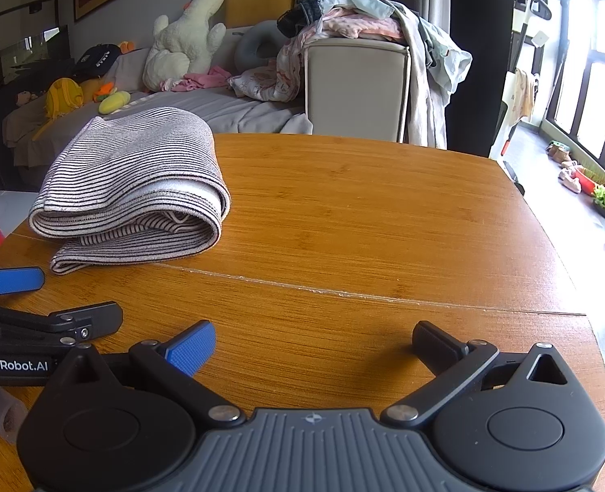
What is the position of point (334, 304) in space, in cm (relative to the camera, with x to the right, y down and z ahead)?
(1.8, 3.4, 17.2)

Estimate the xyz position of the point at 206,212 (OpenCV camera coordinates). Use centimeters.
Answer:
(-6.3, -2.2, 19.0)

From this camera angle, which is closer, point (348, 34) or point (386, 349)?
point (386, 349)

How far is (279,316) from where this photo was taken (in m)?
0.166

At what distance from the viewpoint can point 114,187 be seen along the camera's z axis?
19.1cm

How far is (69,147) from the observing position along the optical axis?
0.705 ft

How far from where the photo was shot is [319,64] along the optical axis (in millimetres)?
615

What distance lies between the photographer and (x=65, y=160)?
0.634 feet

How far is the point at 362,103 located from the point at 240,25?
41.01 inches

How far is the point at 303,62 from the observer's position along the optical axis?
0.629 meters

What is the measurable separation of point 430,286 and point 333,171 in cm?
16.6

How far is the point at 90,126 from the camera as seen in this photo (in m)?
0.258

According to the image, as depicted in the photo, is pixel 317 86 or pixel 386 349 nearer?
pixel 386 349

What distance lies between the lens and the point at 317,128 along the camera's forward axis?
2.342ft

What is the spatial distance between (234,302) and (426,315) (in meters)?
0.113

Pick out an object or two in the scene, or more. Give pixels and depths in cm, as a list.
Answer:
- wooden table (370, 205): 25.1 cm

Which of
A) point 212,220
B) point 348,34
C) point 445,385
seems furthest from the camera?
point 348,34

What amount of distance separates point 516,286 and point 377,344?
11.8cm
